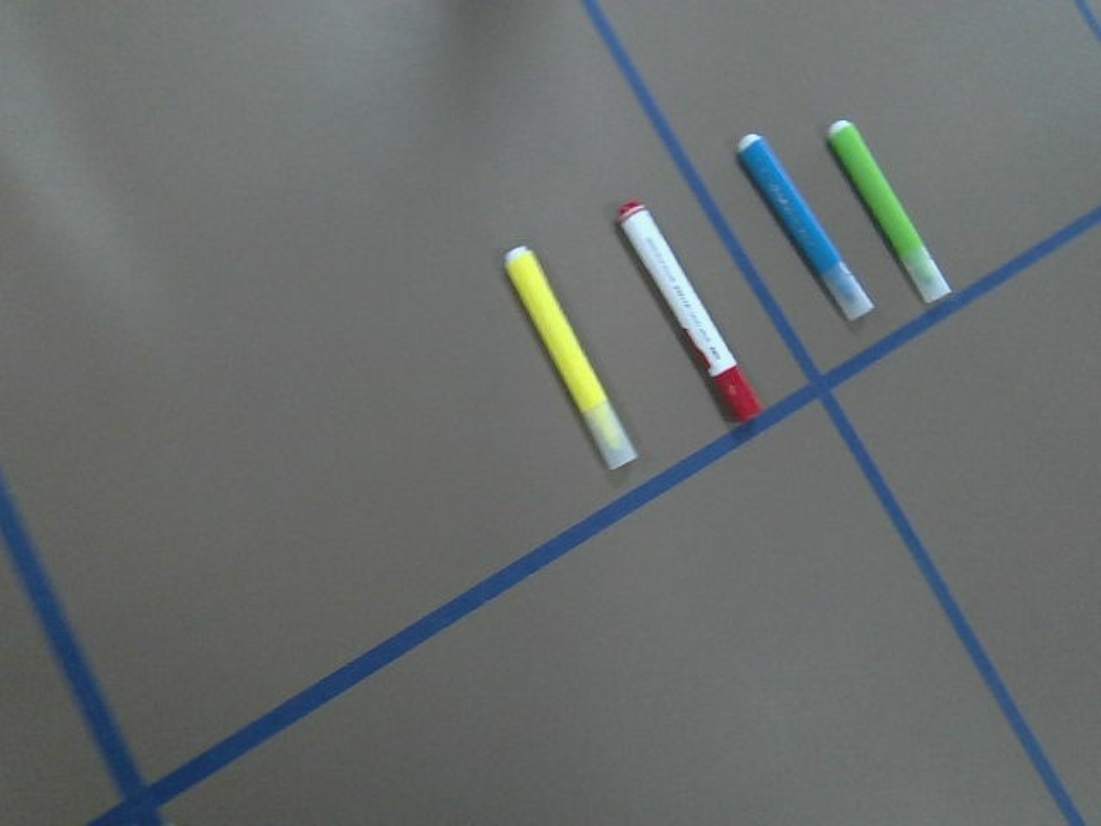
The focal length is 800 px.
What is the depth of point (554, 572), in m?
0.40
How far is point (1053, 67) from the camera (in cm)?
58.1
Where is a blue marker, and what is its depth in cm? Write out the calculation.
Pixel: (762, 164)
Endpoints: (744, 138), (861, 313)
Size in the image = sqrt((861 - 744)**2 + (313 - 138)**2) = 211 px
Real size ~ 12.6 cm
Depth = focal length * real size / size in the image = 800 * 12.6 / 211 = 47.8 cm
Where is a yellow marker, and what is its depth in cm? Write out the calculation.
Pixel: (525, 274)
Endpoints: (514, 251), (623, 463)
Size in the image = sqrt((623 - 514)**2 + (463 - 251)**2) = 238 px
Real size ~ 12.8 cm
Depth = focal length * real size / size in the image = 800 * 12.8 / 238 = 43.0 cm
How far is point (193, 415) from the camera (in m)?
0.37
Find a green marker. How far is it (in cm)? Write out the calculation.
Pixel: (847, 141)
Endpoints: (835, 123), (939, 297)
Size in the image = sqrt((939 - 835)**2 + (297 - 123)**2) = 203 px
Real size ~ 12.8 cm
Depth = focal length * real size / size in the image = 800 * 12.8 / 203 = 50.4 cm
